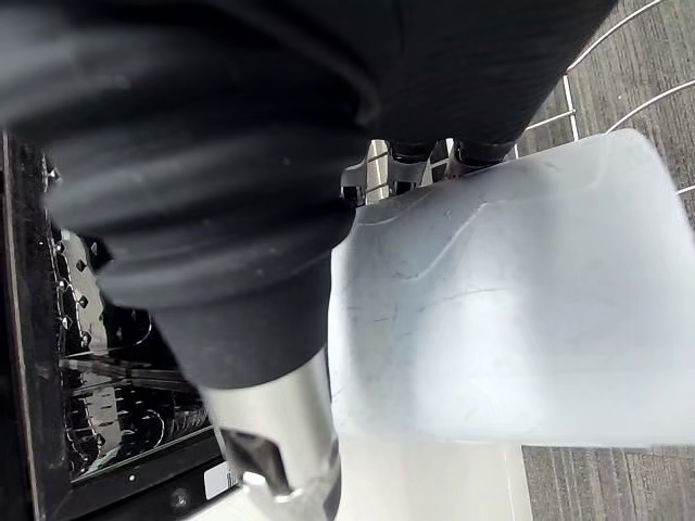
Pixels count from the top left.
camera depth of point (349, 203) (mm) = 63
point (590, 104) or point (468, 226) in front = point (468, 226)
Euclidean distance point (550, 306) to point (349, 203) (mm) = 56
